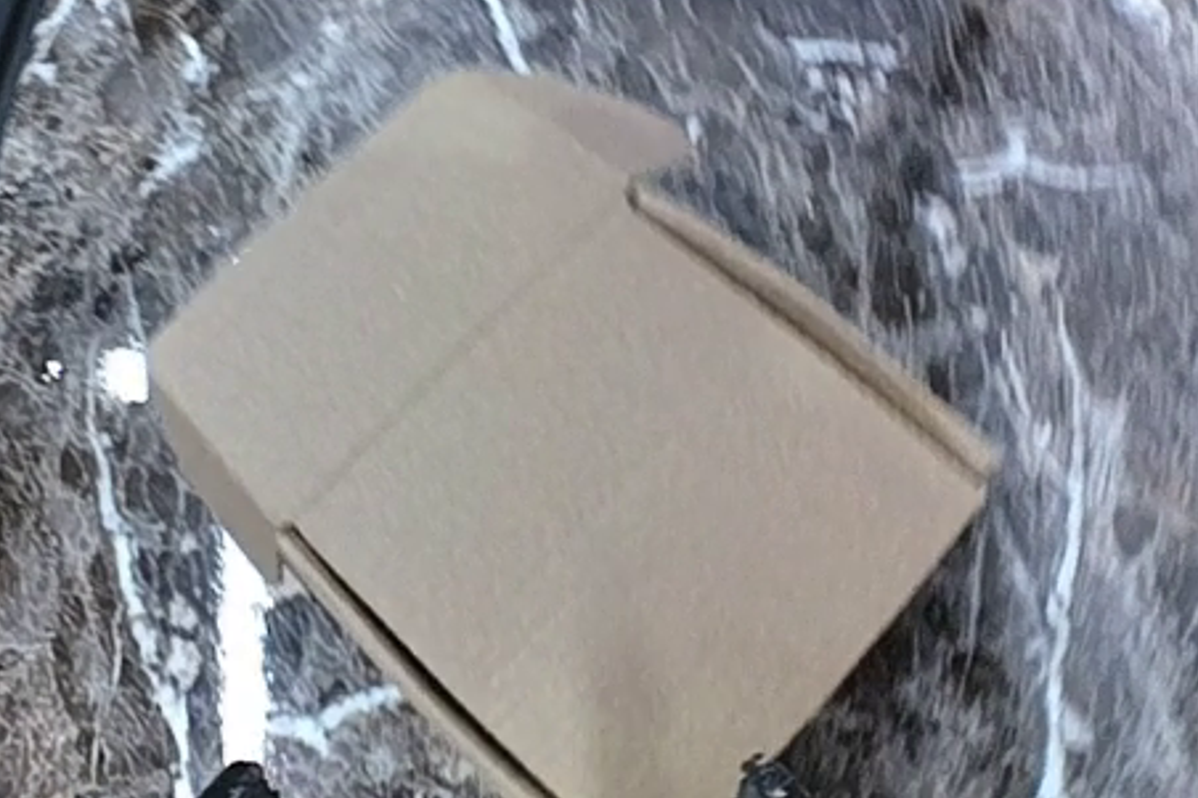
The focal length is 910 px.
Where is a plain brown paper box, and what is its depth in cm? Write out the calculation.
Location: (610, 491)
Edge pixels: (366, 645), (754, 257)
Size in pixels = sqrt((754 - 366)**2 + (645 - 257)**2) = 549 px
Physical size ~ 11.4 cm
Distance = focal length * physical size / size in pixels = 910 * 11.4 / 549 = 18.9 cm
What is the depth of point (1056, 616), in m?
0.208
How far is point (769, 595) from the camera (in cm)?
16.3
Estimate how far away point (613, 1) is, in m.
0.307
